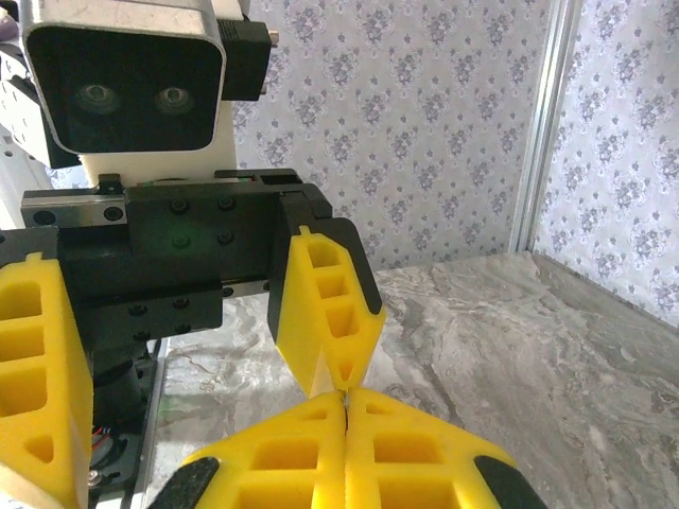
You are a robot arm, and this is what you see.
<question>From this vantage point, how far off is the spot at pixel (5, 277)?
1) 7.3 cm 2) 10.7 cm 3) 15.7 cm</question>
<answer>2)</answer>
<question>Using depth, how far is the spot at pixel (657, 42) from the spot at pixel (452, 65)?
1) 17.0 cm 2) 29.9 cm</question>
<answer>2)</answer>
<question>In this picture, how far from the camera is the spot at pixel (535, 24)?
1) 74.4 cm 2) 51.0 cm</question>
<answer>1)</answer>
<question>Can you estimate how far the spot at pixel (535, 24) is from the spot at pixel (188, 256)?
1) 144.8 cm 2) 83.1 cm</question>
<answer>2)</answer>
<question>If I'm looking through this camera, how far away is the spot at pixel (452, 65)?
1) 73.3 cm 2) 144.4 cm</question>
<answer>1)</answer>
<question>How much distance separates the camera from the spot at pixel (27, 104)?
1) 22.5 cm 2) 11.0 cm</question>
<answer>1)</answer>
<question>Determine whether the spot at pixel (657, 42) is located at a distance greater than 200 cm from the camera.
1) Yes 2) No</question>
<answer>2)</answer>
